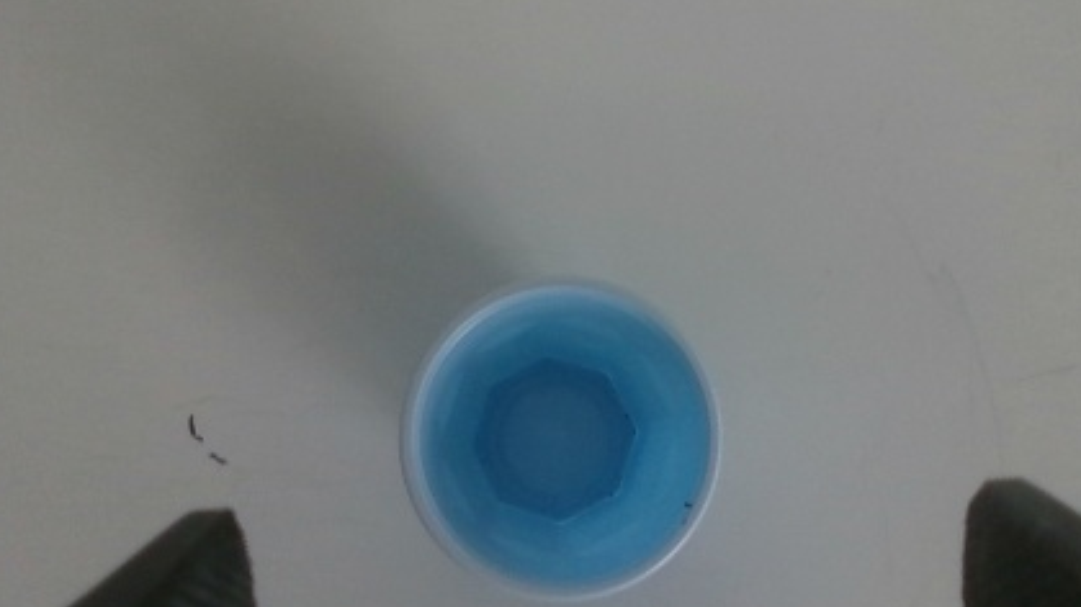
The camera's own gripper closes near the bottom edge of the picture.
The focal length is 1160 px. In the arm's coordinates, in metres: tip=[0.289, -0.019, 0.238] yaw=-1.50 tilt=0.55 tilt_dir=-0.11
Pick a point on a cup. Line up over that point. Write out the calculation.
Cup: at (559, 438)
Going straight down, the gripper lands at: (527, 526)
Gap right in the picture: about 0.011 m
Gap up in the picture: about 0.024 m
Picture right, in the arm's axes = (cos(yaw), sin(yaw)) = (cos(-1.50), sin(-1.50)) = (0.071, -0.997)
Picture up, in the arm's axes = (-sin(yaw), cos(yaw)) = (0.997, 0.071)
Move = gap right * picture right + gap up * picture up = 0.011 * (0.071, -0.997) + 0.024 * (0.997, 0.071) = (0.025, -0.009) m
Target = tip + move = (0.289, -0.019) + (0.025, -0.009) = (0.314, -0.028) m
Length of the move = sqrt(0.025^2 + (-0.009)^2) = 0.027 m
Lined up before moving (within 0.02 m)? 0.027 >= 0.02, so no
